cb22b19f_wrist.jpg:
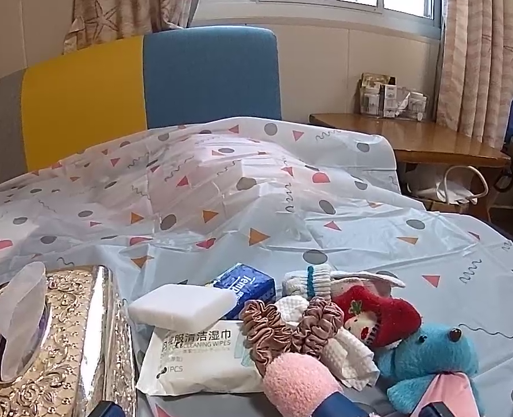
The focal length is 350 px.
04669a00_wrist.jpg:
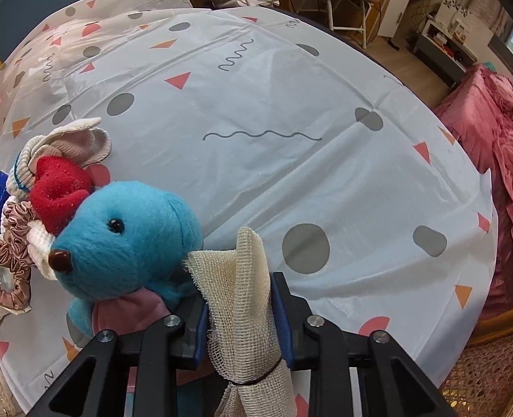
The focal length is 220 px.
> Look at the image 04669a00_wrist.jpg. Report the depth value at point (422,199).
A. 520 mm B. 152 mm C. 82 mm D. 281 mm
B.
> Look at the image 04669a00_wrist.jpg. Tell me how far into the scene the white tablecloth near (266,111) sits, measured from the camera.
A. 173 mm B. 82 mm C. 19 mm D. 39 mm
A.
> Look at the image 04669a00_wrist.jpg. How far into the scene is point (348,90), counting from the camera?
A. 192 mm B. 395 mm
A.
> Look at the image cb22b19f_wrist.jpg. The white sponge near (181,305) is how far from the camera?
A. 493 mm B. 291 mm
B.
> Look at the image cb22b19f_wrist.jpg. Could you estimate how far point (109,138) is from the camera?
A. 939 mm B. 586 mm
A.
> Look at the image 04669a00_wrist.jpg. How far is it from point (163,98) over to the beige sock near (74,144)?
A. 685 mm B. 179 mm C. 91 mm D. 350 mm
C.
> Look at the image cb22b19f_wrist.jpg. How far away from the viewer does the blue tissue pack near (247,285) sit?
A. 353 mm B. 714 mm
A.
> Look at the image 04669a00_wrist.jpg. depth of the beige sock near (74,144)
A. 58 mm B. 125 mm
B.
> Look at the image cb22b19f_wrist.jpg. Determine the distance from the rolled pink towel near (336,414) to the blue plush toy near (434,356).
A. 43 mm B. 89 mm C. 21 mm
B.
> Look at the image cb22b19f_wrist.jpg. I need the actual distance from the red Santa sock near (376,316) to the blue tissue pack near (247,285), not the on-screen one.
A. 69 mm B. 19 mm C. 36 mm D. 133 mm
D.
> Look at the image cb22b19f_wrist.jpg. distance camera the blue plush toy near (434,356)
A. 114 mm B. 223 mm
B.
